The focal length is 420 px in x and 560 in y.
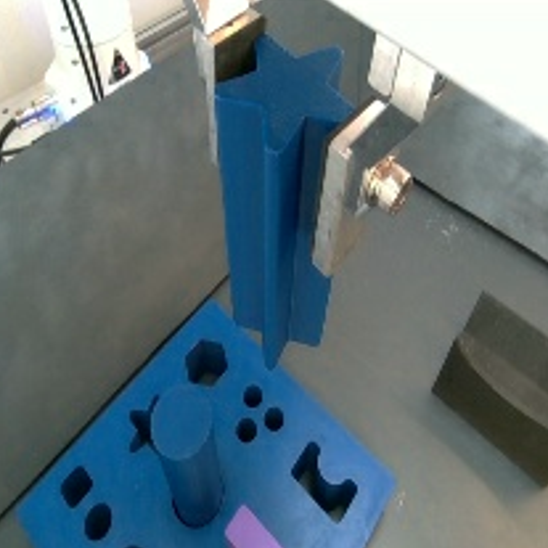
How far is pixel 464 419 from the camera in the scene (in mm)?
441

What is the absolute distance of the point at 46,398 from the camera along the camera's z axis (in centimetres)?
39.8

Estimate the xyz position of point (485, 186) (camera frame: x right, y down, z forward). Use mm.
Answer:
(292, -90, 583)

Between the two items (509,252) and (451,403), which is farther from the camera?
(509,252)

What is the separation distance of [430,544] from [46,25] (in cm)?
94.5

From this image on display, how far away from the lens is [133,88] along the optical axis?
46.1 cm

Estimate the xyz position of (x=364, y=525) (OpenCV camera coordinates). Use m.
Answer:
(0.073, 0.153, 0.337)

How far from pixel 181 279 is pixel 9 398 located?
0.198 metres

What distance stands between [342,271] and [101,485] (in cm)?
33.8

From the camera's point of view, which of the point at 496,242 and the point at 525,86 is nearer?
the point at 525,86

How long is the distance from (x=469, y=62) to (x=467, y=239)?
0.555 m

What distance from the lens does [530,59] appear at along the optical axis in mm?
66

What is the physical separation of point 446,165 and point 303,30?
0.832 feet

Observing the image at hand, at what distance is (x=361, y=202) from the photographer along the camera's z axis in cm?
11.3

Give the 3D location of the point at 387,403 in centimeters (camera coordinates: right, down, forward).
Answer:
(12.2, 10.4, 44.9)

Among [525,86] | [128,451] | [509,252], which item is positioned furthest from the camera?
[509,252]

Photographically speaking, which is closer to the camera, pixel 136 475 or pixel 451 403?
pixel 136 475

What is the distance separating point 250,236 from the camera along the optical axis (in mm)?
147

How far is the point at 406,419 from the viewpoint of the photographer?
1.443ft

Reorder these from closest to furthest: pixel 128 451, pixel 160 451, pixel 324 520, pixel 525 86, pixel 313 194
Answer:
pixel 525 86, pixel 313 194, pixel 160 451, pixel 324 520, pixel 128 451

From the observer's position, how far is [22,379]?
38.5cm

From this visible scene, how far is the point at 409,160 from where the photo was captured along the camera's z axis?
2.079 feet

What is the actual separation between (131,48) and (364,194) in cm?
56.7
